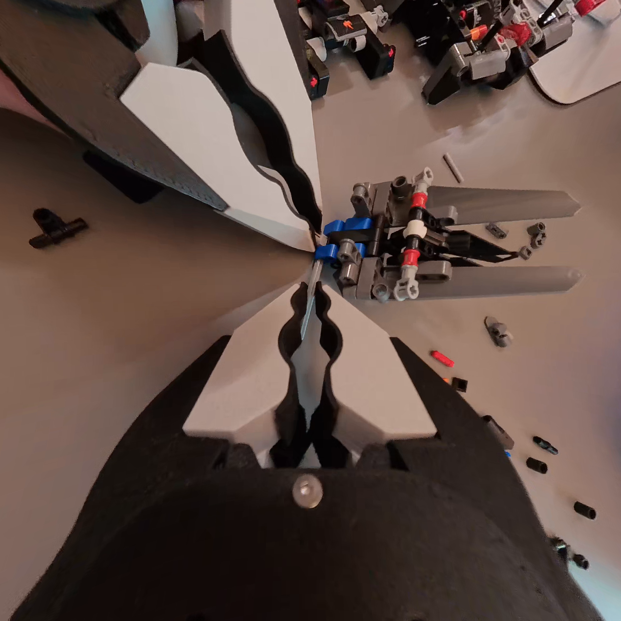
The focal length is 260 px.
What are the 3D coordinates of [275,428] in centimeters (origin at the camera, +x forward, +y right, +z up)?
(7.0, -0.9, -3.2)

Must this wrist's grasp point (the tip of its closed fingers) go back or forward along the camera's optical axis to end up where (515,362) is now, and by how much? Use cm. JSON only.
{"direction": "forward", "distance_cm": 3.1}

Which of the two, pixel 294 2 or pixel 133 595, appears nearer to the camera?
pixel 133 595

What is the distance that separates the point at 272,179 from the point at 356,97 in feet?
0.425

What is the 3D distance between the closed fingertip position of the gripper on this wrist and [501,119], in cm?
21.8

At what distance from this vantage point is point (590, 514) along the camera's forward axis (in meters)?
0.172

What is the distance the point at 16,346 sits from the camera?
0.393 feet

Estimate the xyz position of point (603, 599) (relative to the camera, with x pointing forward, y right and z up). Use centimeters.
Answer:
(17.3, 19.4, -19.2)

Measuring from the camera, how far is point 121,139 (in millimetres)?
72

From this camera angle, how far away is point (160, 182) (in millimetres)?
81

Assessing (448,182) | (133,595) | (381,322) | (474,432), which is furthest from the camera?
(448,182)

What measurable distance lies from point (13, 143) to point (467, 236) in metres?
0.228

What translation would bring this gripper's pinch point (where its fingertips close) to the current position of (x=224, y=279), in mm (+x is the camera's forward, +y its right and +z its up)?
(-7, -49, 2)

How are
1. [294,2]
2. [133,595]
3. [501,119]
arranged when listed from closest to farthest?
[133,595] → [294,2] → [501,119]

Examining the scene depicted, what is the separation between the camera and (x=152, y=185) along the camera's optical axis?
0.335ft

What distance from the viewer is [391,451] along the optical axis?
6.1 centimetres

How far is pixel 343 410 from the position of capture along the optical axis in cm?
6.9

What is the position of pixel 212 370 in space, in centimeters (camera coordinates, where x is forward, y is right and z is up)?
(8.0, -3.0, -1.8)

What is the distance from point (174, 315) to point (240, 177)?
80mm

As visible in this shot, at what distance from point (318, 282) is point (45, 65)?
11.4 centimetres

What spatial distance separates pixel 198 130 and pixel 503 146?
23.9cm

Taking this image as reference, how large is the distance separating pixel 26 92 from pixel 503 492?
5.41 inches

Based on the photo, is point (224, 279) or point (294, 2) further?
point (224, 279)

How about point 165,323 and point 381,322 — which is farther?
point 381,322

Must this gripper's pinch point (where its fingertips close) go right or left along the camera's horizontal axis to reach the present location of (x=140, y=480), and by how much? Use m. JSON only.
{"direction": "left", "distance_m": 0.036}

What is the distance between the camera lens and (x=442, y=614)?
1.45 inches

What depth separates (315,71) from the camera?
16.0 centimetres
